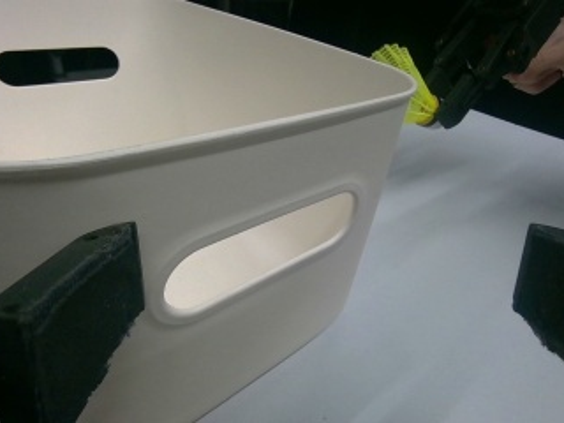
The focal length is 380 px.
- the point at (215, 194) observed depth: 113 millimetres
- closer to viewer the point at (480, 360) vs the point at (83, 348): the point at (83, 348)
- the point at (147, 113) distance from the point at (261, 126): 256 millimetres
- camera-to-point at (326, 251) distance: 172 millimetres
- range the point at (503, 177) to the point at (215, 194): 424 millimetres
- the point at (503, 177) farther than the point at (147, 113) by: 101 millimetres
